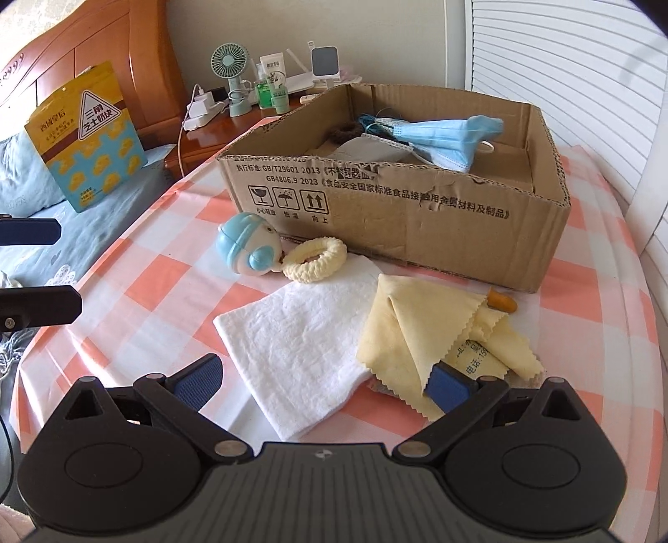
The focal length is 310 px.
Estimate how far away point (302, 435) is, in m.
0.149
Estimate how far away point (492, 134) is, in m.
0.234
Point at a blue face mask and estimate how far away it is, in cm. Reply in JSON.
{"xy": [442, 136], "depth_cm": 23.2}
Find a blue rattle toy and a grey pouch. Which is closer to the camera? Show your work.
Blue rattle toy: at (248, 250), depth ~ 20.7 cm
Grey pouch: at (368, 150), depth ~ 27.0 cm
Depths: 20.7 < 27.0
Closer: blue rattle toy
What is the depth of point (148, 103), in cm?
65.2
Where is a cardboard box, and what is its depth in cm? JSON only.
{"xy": [417, 217], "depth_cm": 17.8}
